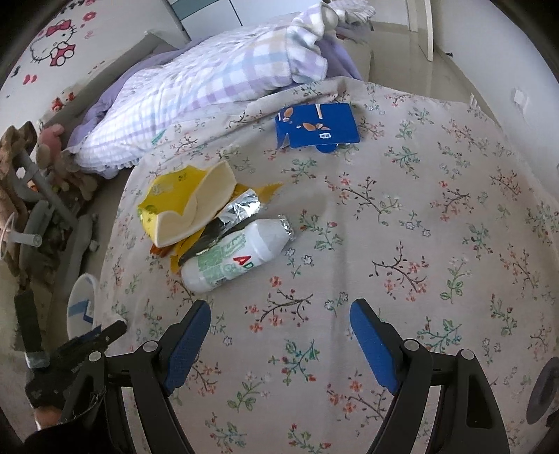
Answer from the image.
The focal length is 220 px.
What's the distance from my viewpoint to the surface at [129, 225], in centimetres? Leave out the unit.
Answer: 31.0
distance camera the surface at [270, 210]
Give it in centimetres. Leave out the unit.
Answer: 22.8
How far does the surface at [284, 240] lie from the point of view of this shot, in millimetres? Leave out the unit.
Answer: 184
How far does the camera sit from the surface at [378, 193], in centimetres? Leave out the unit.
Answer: 20.5
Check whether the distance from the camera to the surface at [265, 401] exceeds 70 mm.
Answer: yes
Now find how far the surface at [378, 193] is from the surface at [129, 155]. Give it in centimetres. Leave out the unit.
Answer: 73.5
